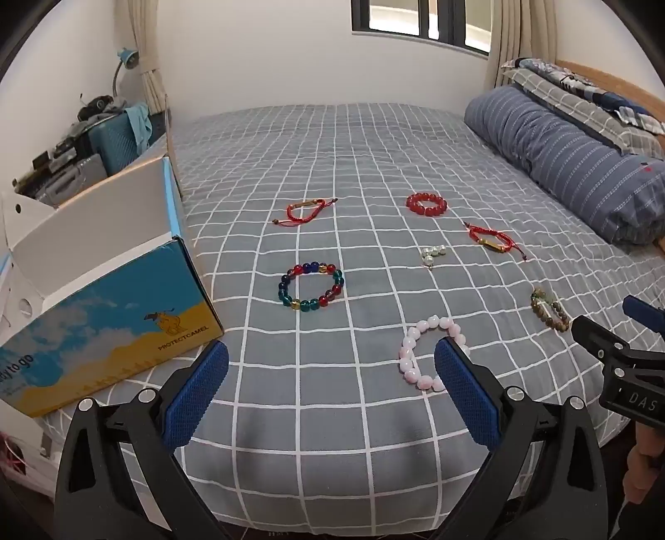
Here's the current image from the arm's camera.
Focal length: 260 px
<question>Which of these two is further from the camera: the spot at <535, 247>, the spot at <456, 373>?</question>
<answer>the spot at <535, 247></answer>
<question>Distance between the spot at <456, 373> and the spot at <359, 352> please
I need it in inches.</question>
<answer>5.0 in</answer>
<question>How much distance separates the camera from the spot at <426, 310> in inches?</question>
<answer>9.2 in</answer>
<question>Between the spot at <338, 391> and the spot at <180, 170>, what's the distance in inches?</question>
<answer>28.6 in</answer>
<question>How far do you reckon the spot at <426, 310> is from the spot at <535, 247> in inches?</question>
<answer>10.1 in</answer>
<question>how much farther is the spot at <180, 170> compared to the spot at <362, 412>
I need it in inches.</question>
<answer>17.3 in</answer>
<question>Depth to the spot at <359, 352>, please. I need it in inches.</question>
<answer>8.1 in</answer>
